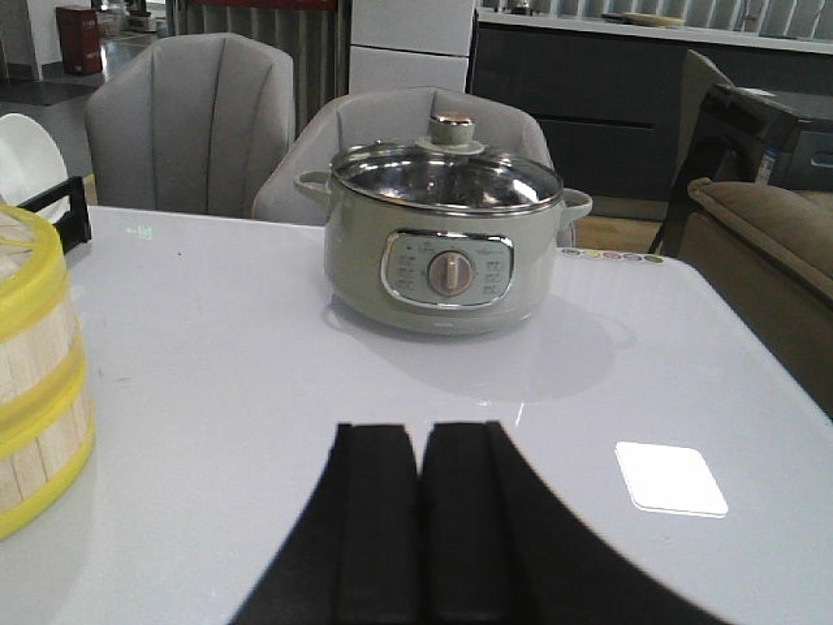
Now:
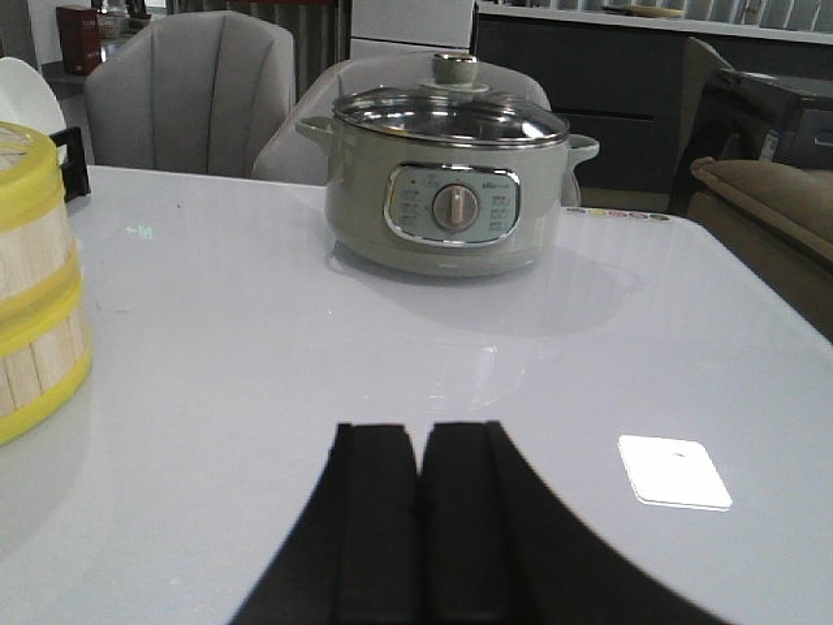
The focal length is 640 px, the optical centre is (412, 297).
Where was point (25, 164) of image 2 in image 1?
[30, 266]
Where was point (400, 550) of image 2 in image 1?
on the gripper
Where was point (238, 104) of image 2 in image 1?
[238, 127]
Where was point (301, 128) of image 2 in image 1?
[299, 186]
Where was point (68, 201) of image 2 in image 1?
[70, 254]
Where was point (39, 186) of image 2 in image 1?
[44, 287]
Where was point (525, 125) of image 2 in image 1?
[519, 182]
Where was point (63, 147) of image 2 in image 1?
[65, 199]
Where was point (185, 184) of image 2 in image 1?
[185, 226]
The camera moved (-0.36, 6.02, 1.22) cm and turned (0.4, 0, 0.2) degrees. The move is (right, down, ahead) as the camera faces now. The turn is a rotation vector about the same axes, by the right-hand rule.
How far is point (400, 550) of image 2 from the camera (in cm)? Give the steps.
Match in image 1: it moves with the camera, so can't triangulate
Depth by eye: about 8.5 cm
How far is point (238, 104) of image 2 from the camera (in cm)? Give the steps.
Match in image 1: (238, 127)
Lens distortion: small
With the camera's turn undone = (238, 127) rotated by (-0.4, 0, -0.2) degrees = (238, 132)
Parallax in y = 132 - 104 = 28 px
Pixels from centre = 132 - 297 = -165 px
Depth = (focal length * move down - pixels from centre * move ahead) / parallax = (640 * 6.02 - (-165) * 1.22) / 28 = (3852.8 - (-201.3)) / 28 = 4054.1 / 28 = 144.8 cm
